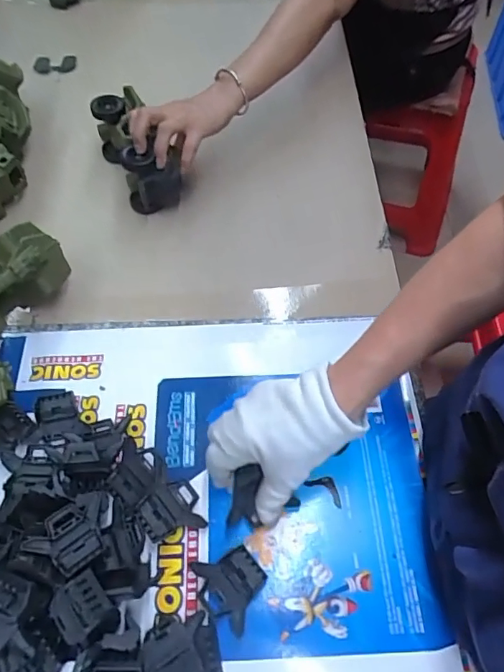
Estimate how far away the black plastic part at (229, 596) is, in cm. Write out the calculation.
Edge pixels: (206, 563), (239, 637)
Physical span ≈ 6.9 cm
Apparent span = √((239 − 206)² + (637 − 563)²) = 81 px
Focal length ≈ 500 px
Distance from the camera = focal length × physical span / apparent span = 500 × 6.9 / 81 = 42.6 cm
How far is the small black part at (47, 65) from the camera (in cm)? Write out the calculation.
Edge pixels: (32, 66), (76, 64)
Physical span ≈ 7.3 cm
Apparent span = √((76 − 32)² + (66 − 64)²) = 44 px
Distance from the camera = focal length × physical span / apparent span = 500 × 7.3 / 44 = 83.0 cm
